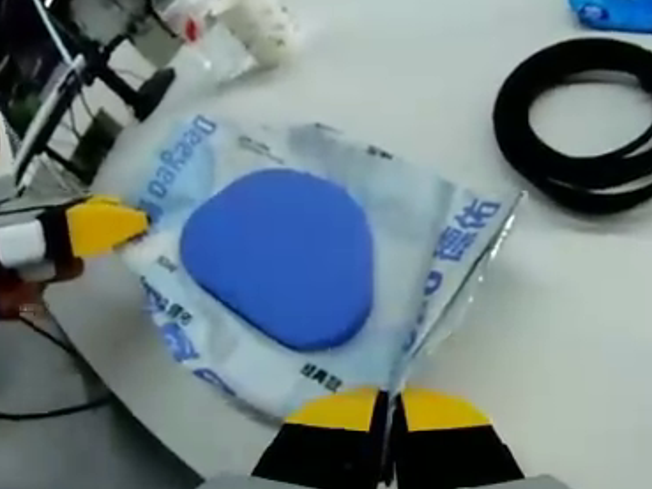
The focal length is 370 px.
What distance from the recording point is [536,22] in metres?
0.190

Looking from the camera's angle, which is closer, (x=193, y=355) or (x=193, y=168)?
(x=193, y=355)

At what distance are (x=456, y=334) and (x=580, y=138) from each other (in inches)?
4.37

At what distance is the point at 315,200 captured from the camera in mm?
159

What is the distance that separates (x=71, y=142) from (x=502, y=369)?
6.269 feet

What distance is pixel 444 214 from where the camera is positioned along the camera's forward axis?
0.130 m

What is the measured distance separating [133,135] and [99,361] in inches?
14.09

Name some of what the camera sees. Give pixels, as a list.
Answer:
- coiled black cable (606,120)

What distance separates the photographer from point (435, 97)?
8.14 inches

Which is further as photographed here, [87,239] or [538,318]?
[87,239]

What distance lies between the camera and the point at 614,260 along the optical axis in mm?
117

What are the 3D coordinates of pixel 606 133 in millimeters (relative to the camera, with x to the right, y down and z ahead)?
(133, -51, 137)

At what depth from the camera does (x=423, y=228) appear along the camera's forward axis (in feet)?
0.442

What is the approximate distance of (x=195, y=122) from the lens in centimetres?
21.3

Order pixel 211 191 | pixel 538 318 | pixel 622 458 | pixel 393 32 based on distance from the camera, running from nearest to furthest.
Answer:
pixel 622 458
pixel 538 318
pixel 211 191
pixel 393 32

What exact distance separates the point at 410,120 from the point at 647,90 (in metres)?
0.141

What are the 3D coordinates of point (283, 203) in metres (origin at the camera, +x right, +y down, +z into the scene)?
(-0.019, -0.018, 0.165)

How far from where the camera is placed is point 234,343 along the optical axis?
0.155m
